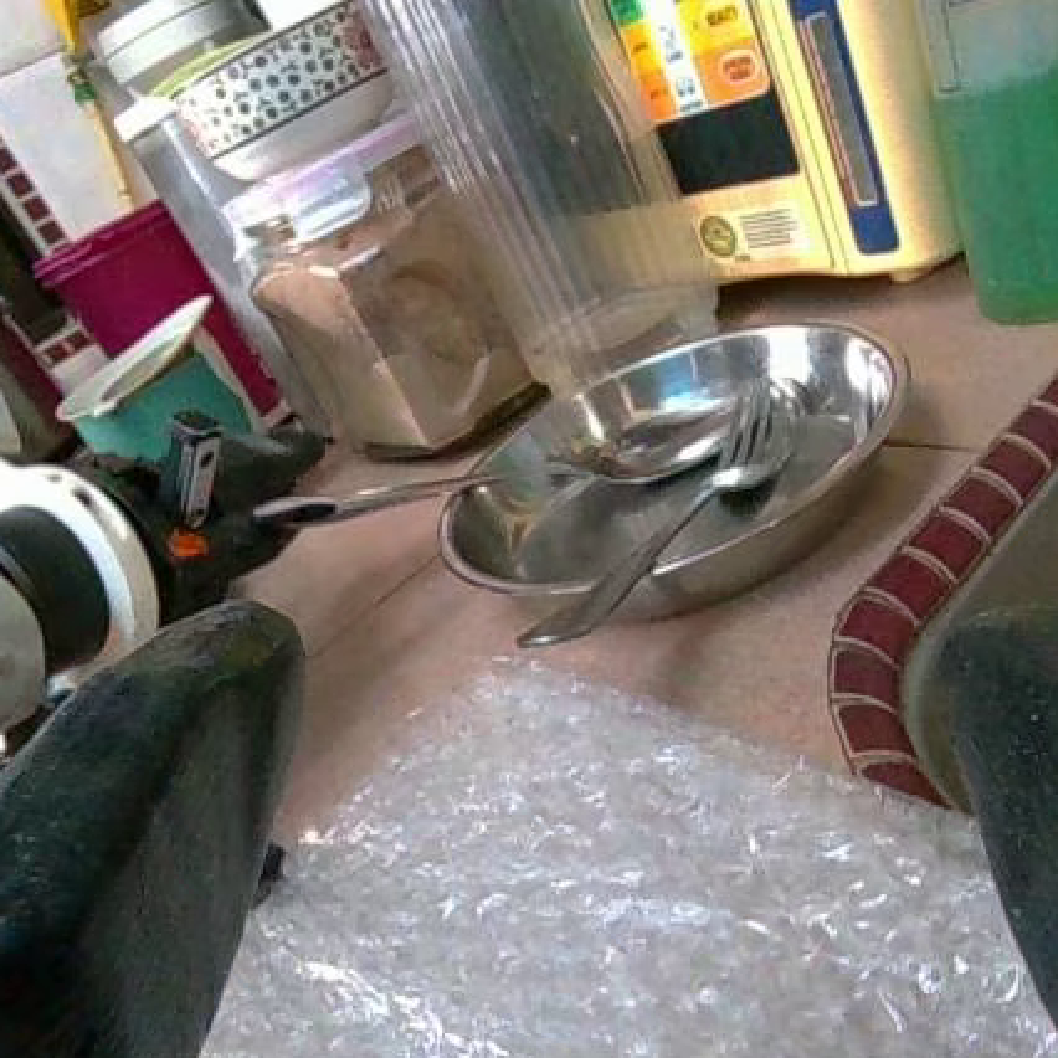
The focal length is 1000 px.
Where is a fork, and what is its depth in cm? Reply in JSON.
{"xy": [761, 440], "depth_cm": 35.1}
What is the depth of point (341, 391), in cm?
49.6
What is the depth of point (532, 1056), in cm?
17.6
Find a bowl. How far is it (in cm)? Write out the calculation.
Location: (279, 98)
Edge pixels: (193, 136), (376, 53)
Size in the image = √((376 − 193)² + (136 − 53)²) = 201 px
Actual size ≈ 8.8 cm
Distance = focal length × actual size / size in the image = 1000 × 8.8 / 201 = 43.8 cm
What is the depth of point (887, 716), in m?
0.240
